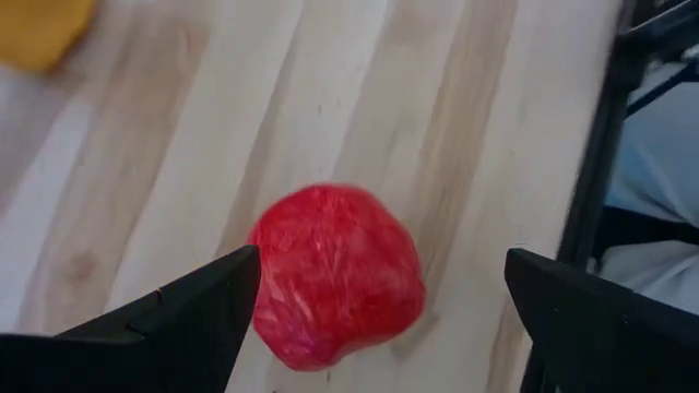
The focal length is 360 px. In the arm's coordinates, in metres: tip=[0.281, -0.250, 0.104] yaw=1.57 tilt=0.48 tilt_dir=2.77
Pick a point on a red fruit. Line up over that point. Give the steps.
Red fruit: pixel (340, 273)
Spot straight below the gripper: (366, 255)
Offset right in the picture: about -0.010 m
Offset up in the picture: about -0.007 m
Picture right, in the arm's axes = (cos(yaw), sin(yaw)) = (cos(1.57), sin(1.57)) = (0.001, 1.000)
Picture up, in the arm's axes = (-sin(yaw), cos(yaw)) = (-1.000, 0.001)
Move = offset right * picture right + offset up * picture up = -0.010 * (0.001, 1.000) + (-0.007) * (-1.000, 0.001) = (0.007, -0.010) m
New position = tip + move = (0.281, -0.250) + (0.007, -0.010) = (0.288, -0.260) m
Length of the move = sqrt(0.007^2 + (-0.010)^2) = 0.012 m
Lined up before the move (within 0.02 m)? 0.012 < 0.02, so yes
